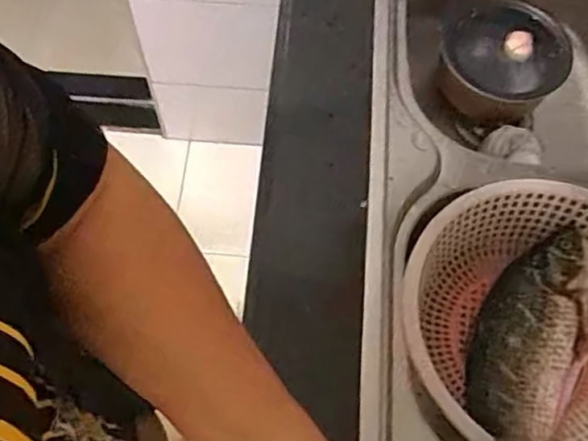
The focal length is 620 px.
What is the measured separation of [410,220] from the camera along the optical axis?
0.599 metres

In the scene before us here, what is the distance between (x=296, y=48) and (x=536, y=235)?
1.171 feet

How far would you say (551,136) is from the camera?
88.2cm

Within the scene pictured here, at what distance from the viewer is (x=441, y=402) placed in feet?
1.784

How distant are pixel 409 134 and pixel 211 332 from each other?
34.4 cm

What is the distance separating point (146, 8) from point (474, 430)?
3.046ft

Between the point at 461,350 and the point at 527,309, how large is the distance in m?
0.077

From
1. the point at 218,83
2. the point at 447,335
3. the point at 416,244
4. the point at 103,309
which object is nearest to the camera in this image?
the point at 103,309

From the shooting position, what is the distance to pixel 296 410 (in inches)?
14.34

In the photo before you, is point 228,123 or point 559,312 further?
point 228,123

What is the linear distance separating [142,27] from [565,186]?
2.839 ft

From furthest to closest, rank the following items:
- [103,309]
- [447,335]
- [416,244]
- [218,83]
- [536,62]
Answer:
[218,83] → [536,62] → [447,335] → [416,244] → [103,309]

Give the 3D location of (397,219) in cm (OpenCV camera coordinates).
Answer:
(9.9, -0.1, 60.5)

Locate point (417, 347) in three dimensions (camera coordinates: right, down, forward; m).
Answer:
(0.111, 0.114, 0.567)

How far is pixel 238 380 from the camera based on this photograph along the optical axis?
0.358 metres

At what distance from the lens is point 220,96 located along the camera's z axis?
4.235 ft

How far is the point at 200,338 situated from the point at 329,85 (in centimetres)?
45.4

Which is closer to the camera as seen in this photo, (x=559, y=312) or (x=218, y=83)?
(x=559, y=312)

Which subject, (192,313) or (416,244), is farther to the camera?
(416,244)

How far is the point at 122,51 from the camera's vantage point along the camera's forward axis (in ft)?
4.147

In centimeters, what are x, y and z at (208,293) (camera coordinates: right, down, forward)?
(-4.9, 4.2, 35.8)

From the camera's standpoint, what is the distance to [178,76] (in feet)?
4.184

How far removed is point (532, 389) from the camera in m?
0.587
